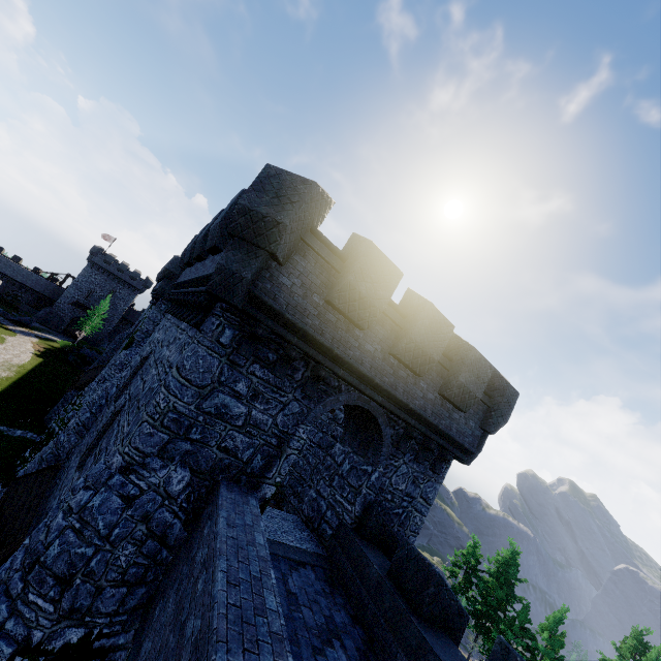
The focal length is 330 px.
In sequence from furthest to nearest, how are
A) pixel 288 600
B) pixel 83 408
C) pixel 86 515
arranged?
pixel 83 408 → pixel 288 600 → pixel 86 515

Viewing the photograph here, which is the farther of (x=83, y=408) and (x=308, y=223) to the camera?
(x=83, y=408)

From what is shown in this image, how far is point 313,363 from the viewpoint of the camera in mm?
8641

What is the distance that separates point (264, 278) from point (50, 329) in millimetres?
70469

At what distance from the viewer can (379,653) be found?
6.48m

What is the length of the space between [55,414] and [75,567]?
29171 mm

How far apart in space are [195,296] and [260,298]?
271 cm

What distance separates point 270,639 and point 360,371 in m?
5.76

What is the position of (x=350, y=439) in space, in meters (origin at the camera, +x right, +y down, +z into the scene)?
(0.70, 3.76, 11.41)

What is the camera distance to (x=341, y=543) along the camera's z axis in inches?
364

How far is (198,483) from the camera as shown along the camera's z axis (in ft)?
24.4

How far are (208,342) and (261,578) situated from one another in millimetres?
4538

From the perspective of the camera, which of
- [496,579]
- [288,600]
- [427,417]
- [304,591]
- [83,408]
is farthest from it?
[496,579]

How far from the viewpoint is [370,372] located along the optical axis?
901 centimetres

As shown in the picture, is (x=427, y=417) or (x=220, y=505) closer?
(x=220, y=505)

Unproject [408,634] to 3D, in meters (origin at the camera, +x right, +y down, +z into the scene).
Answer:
(1.46, 5.70, 6.20)

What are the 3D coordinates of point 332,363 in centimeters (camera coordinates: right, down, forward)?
(4, 84, 850)

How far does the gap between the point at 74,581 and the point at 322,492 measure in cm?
681

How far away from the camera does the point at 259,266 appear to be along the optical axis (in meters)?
7.05

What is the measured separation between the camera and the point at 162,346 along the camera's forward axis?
1072 cm

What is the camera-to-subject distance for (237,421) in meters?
7.75

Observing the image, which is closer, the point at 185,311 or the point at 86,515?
the point at 86,515

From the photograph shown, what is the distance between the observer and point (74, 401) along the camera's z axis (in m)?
22.3
